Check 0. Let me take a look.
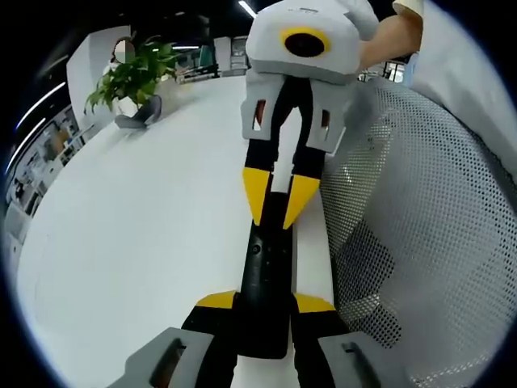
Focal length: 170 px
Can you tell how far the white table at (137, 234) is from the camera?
15.8 centimetres
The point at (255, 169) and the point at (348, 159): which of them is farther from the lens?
The point at (348, 159)
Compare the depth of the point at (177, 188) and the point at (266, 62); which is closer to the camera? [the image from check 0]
The point at (266, 62)
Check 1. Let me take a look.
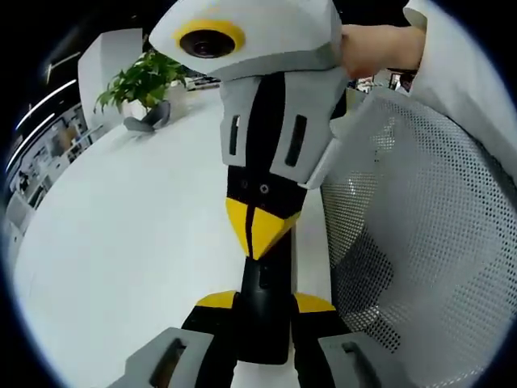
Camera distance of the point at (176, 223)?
17.6 centimetres
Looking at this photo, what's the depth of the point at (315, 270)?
14.1 centimetres
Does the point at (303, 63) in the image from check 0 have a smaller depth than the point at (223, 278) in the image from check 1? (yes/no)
Yes
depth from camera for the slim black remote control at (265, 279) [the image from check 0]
12.4 centimetres
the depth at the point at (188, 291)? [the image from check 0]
12.5 centimetres
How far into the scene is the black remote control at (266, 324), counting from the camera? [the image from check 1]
9.3 centimetres
